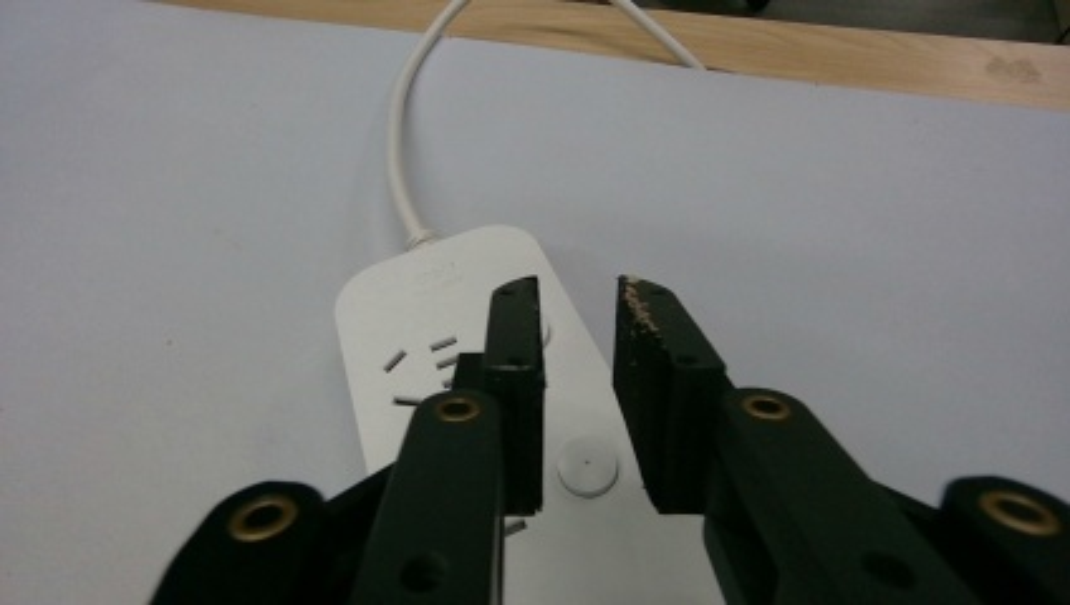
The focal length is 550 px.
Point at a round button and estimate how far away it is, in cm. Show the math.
Pixel: (589, 467)
Endpoints: (587, 437), (587, 497)
Apparent span = 497 − 437 = 60 px
Actual span ≈ 1.4 cm
Distance = focal length × actual span ÷ apparent span = 550 × 1.4 ÷ 60 = 12.8 cm
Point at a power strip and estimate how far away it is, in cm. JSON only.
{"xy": [596, 550], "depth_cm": 11.8}
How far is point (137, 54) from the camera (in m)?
0.378
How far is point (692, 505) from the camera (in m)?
0.081
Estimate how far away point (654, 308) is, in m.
0.093
